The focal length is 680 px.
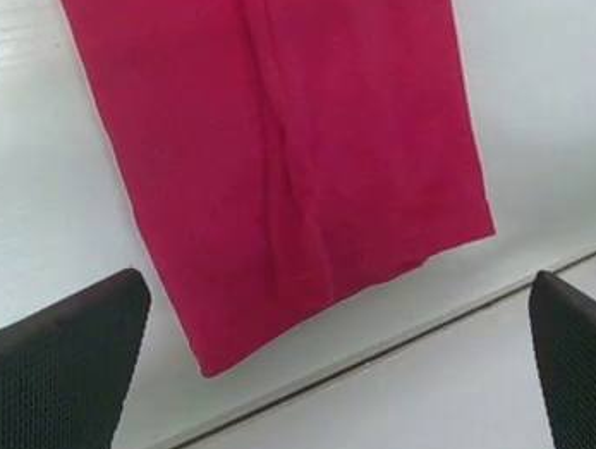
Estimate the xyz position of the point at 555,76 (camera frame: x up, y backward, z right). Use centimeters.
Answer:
(8.6, -37.1, 14.9)

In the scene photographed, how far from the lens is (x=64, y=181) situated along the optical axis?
28.9 centimetres

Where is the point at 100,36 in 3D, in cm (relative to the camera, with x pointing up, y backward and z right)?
(7.8, -28.1, -8.1)

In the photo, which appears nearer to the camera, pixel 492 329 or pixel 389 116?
pixel 389 116

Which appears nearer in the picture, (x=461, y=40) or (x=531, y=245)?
(x=461, y=40)

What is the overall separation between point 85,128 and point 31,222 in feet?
0.148

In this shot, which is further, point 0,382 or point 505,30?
point 505,30

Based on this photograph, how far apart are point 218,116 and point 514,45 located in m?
0.171

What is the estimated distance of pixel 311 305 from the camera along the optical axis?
1.068 feet

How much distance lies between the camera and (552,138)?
0.379 meters

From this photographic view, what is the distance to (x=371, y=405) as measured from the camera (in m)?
0.362

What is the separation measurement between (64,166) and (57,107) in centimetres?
2.4

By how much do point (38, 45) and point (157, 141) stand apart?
0.197 feet

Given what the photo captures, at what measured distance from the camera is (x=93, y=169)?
292mm

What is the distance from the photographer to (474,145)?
0.356m

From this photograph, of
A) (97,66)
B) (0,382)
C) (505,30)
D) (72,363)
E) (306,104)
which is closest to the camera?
(0,382)

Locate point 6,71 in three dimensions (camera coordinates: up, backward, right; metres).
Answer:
(0.061, -0.273, -0.115)

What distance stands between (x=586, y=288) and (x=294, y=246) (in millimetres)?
204

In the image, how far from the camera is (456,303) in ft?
1.234

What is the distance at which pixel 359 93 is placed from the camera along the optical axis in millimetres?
326

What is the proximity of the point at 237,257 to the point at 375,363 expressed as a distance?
0.100 meters

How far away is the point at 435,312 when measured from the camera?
1.221ft

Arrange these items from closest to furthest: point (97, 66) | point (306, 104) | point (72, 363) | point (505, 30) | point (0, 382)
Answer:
point (0, 382)
point (72, 363)
point (97, 66)
point (306, 104)
point (505, 30)
